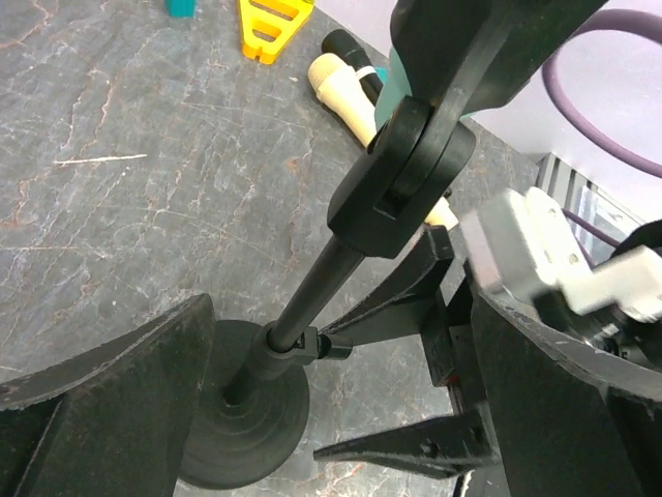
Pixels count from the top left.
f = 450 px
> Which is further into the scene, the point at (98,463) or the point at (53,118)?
point at (53,118)
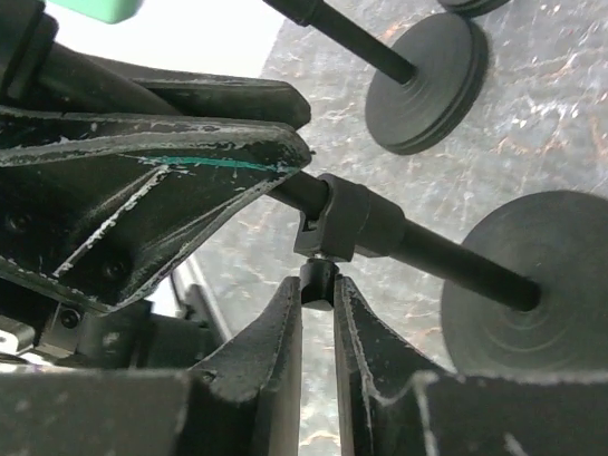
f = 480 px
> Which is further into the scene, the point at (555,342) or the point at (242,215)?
point at (242,215)
